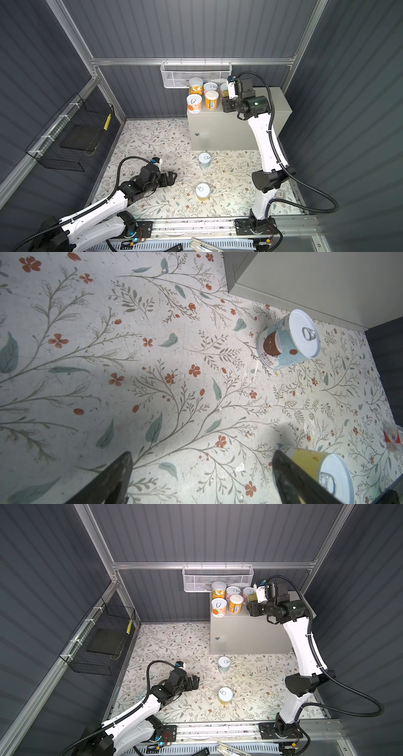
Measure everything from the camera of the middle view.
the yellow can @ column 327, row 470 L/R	right
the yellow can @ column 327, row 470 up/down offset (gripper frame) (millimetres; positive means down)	86
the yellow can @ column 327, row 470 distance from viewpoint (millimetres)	175
